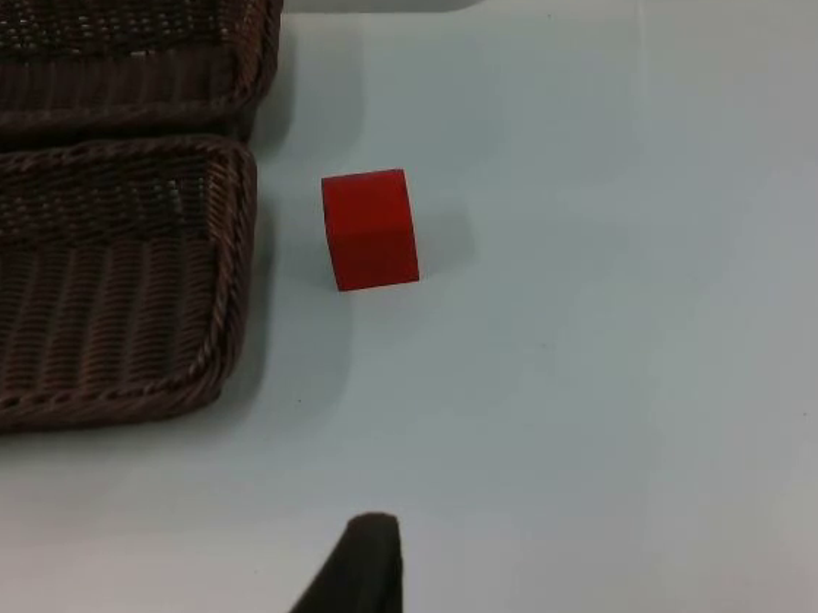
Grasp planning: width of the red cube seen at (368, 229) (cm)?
4.9 centimeters.
